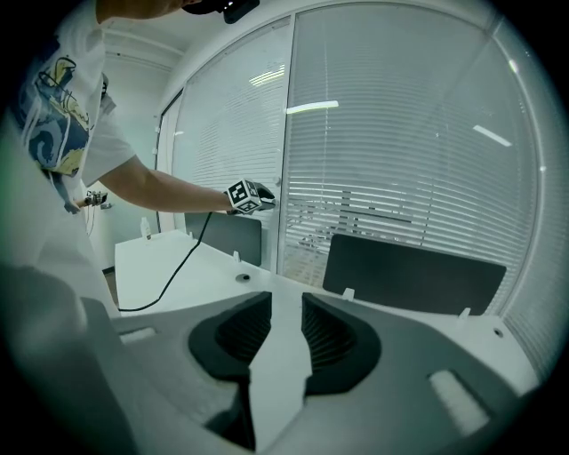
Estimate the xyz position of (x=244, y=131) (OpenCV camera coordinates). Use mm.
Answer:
(-212, -485, 589)

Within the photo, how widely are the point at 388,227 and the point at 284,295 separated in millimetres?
447

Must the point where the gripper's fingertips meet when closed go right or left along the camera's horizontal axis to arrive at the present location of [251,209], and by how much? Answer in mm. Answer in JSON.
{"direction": "left", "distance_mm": 98}

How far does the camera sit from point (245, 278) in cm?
55.6

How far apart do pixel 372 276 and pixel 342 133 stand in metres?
0.511

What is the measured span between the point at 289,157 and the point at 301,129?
12.7 centimetres

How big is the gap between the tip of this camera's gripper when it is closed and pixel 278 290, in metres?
0.448

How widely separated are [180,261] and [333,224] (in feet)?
2.584

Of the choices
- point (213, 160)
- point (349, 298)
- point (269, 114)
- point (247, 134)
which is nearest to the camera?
point (349, 298)

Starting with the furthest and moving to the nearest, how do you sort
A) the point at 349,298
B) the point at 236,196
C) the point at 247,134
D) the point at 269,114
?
the point at 247,134 → the point at 269,114 → the point at 349,298 → the point at 236,196

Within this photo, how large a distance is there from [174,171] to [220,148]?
2.524 feet

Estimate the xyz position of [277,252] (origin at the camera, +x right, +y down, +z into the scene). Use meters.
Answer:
(-0.035, 0.118, 0.600)

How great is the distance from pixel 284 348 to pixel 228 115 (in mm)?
1082

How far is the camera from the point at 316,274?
528mm

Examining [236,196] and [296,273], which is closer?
[236,196]

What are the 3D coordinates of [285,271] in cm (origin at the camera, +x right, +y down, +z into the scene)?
(0.2, 20.5, 59.8)

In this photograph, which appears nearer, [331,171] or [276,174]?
[331,171]

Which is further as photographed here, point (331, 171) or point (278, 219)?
point (278, 219)

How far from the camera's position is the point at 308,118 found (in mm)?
442

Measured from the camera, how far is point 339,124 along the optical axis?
0.399 m

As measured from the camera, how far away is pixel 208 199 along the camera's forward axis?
0.335 m

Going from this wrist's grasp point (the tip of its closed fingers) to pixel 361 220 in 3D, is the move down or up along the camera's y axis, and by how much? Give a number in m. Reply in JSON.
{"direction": "up", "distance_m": 0.073}

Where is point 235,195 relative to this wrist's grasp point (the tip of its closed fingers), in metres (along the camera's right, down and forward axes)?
(-0.132, -0.138, 0.248)

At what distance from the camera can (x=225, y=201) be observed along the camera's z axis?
37.4cm

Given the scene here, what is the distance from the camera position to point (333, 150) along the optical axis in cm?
42.9

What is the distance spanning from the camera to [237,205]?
359 millimetres

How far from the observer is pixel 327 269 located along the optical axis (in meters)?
0.472
